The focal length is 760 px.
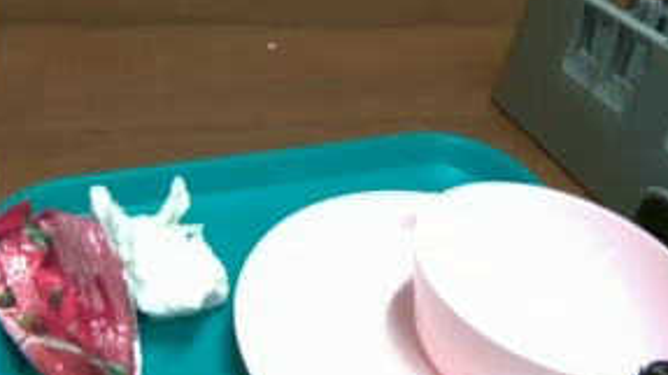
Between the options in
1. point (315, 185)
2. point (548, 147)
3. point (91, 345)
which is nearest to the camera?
point (91, 345)

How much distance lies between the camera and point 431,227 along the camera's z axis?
1.101ft

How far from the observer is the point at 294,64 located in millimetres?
571

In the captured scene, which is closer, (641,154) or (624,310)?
(624,310)

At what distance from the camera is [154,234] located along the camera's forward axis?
33.0cm

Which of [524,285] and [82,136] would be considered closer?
[524,285]

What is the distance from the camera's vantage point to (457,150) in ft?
1.536

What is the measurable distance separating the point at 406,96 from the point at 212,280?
269mm

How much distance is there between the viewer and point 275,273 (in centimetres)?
34.1

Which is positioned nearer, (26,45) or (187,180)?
(187,180)

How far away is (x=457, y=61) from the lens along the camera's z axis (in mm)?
616

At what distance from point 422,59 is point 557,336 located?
30.7cm

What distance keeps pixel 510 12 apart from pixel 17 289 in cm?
52.7

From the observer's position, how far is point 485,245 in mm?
365

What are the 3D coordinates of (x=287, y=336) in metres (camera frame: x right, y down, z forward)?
(-0.020, 0.061, 0.319)

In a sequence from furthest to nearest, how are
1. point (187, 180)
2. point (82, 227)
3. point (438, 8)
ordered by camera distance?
point (438, 8) → point (187, 180) → point (82, 227)

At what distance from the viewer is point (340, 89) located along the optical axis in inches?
21.57

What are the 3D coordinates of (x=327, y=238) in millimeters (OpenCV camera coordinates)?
(-4, 24, 370)

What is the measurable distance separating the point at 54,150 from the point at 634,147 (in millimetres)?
337

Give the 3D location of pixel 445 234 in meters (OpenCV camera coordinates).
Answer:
(0.049, 0.020, 0.347)

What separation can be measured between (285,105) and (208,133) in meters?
0.067

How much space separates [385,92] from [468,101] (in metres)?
0.062

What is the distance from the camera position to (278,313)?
32.5 centimetres
